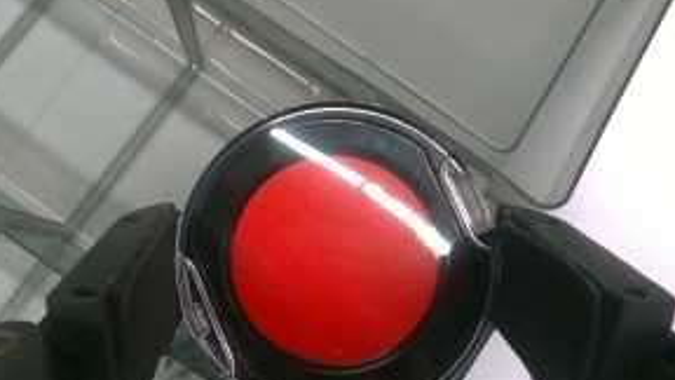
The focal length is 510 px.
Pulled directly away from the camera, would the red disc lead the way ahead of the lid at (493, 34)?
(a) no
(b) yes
(a) no
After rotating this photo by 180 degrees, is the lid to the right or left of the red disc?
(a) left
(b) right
(a) left
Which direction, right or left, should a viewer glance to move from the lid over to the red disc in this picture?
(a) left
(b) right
(a) left
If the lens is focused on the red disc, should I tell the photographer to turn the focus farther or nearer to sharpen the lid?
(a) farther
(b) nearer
(a) farther
